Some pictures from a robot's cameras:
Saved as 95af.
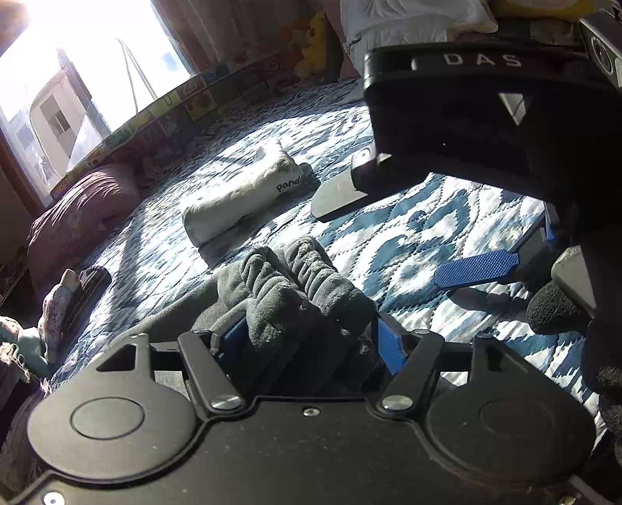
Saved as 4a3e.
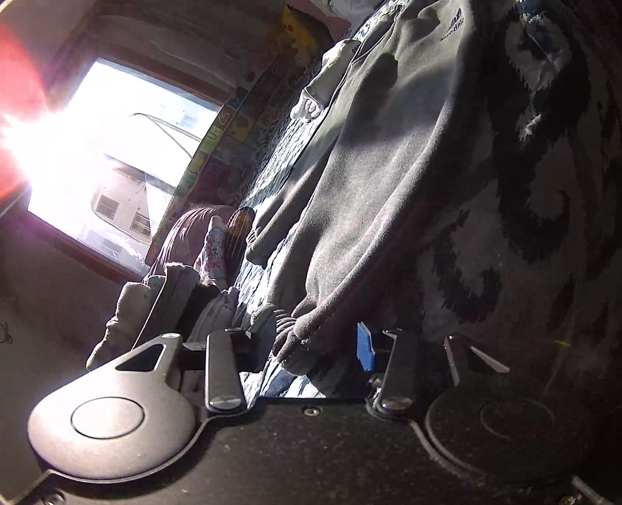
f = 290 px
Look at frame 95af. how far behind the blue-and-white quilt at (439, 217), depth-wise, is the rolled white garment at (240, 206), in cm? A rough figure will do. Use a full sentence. From the viewpoint, the rolled white garment at (240, 206) is farther than the blue-and-white quilt at (439, 217) by approximately 17 cm.
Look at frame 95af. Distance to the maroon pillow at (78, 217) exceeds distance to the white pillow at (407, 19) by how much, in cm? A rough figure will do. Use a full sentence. From the camera, the maroon pillow at (78, 217) is more distant than the white pillow at (407, 19) by 41 cm.
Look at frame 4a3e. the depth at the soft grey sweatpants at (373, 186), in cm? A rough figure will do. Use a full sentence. The depth of the soft grey sweatpants at (373, 186) is 20 cm.
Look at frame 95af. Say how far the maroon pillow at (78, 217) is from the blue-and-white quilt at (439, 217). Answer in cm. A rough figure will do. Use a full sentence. As the crow flies, the maroon pillow at (78, 217) to the blue-and-white quilt at (439, 217) is 136 cm.
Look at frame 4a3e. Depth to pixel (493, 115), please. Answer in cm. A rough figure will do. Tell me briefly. Looking through the camera, pixel (493, 115) is about 13 cm away.
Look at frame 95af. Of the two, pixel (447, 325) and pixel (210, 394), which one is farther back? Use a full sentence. Of pixel (447, 325) and pixel (210, 394), the one with the larger depth is pixel (447, 325).
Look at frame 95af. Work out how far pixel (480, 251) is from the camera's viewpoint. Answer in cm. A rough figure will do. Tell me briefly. The camera is separated from pixel (480, 251) by 19 cm.
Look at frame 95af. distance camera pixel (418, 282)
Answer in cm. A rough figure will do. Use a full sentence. From where the picture was taken, pixel (418, 282) is about 20 cm away.
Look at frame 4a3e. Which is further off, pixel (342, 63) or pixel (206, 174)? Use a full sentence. Given pixel (342, 63) and pixel (206, 174), the farther one from the lens is pixel (206, 174).
